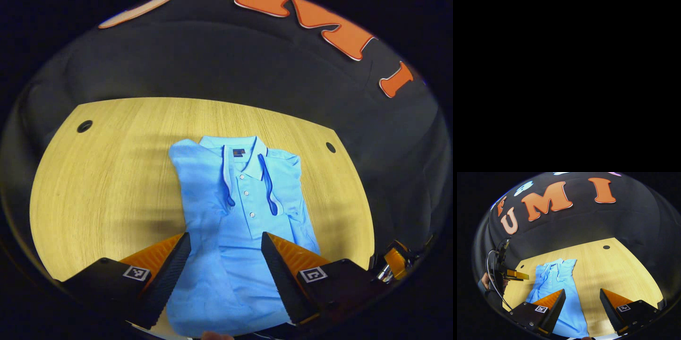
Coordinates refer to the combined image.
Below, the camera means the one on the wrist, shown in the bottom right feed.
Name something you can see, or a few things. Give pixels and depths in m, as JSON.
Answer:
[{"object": "shirt", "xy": [558, 282], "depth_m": 0.367}]

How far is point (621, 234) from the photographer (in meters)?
0.502

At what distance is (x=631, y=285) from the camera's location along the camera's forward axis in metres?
0.210

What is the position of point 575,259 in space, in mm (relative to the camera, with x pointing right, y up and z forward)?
(42, -24, 459)

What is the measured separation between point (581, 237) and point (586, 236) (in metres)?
0.046

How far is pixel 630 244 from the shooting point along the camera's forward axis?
19.47 inches

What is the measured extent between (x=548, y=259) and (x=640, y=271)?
0.623 m

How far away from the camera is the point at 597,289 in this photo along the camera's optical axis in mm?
269

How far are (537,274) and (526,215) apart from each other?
0.512 metres

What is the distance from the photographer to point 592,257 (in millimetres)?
445

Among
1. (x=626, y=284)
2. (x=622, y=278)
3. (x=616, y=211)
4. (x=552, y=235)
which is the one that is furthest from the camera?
(x=552, y=235)

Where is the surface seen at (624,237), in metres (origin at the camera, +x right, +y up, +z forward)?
(0.471, 0.190, 0.508)

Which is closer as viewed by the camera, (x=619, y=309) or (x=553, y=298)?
(x=619, y=309)

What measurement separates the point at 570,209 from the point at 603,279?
507mm

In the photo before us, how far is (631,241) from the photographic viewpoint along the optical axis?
1.539 feet

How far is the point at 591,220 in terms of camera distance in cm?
45.6

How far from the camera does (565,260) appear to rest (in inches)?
20.28

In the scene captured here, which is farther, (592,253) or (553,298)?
(592,253)
